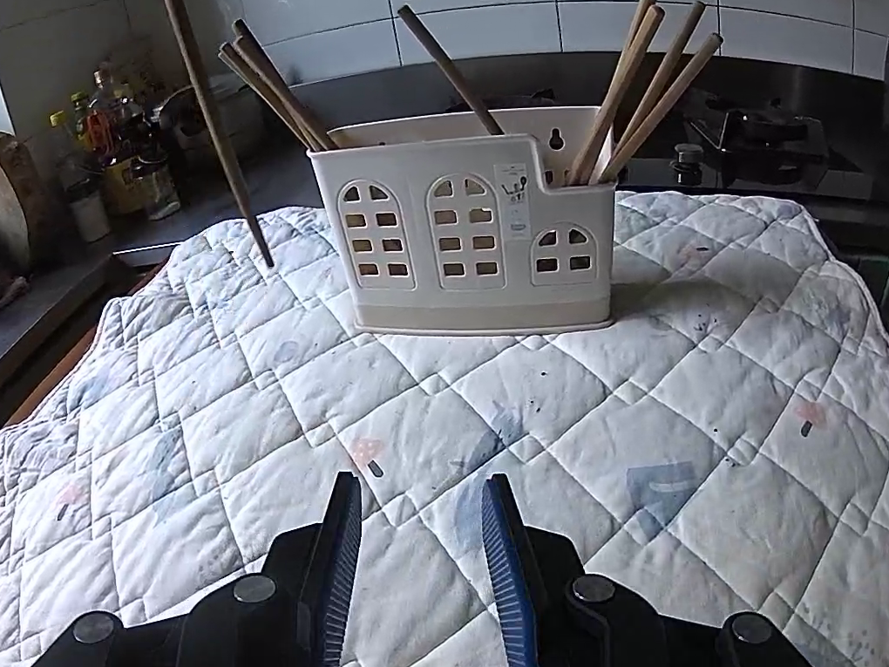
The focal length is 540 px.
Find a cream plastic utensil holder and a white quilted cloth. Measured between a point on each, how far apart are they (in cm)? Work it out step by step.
Cream plastic utensil holder: pixel (453, 225), depth ≈ 32.9 cm
White quilted cloth: pixel (729, 449), depth ≈ 25.7 cm
Difference in the image plane ≈ 20.0 cm
Depth difference = 32.9 - 25.7 = 7.2 cm
Straight-line distance = √(difference in the image plane² + depth difference²) = √(20.0² + 7.2²) = 21.3 cm
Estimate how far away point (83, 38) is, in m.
0.86
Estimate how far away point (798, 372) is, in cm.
28.4
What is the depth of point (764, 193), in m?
0.54
